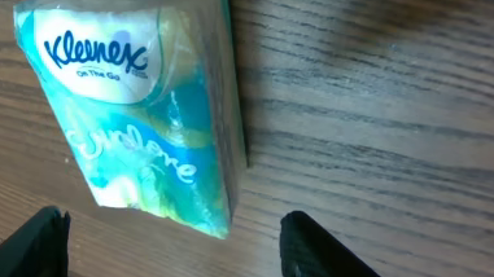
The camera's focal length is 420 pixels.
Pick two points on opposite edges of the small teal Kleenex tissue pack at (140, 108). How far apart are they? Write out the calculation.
Actual span ≈ 5.3 cm
Opposite edges: (55, 118), (238, 97)
Span in the image = √((238 − 55)² + (118 − 97)²) = 184 px
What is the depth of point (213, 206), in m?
0.119
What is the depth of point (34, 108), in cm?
17.4
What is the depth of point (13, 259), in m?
0.069
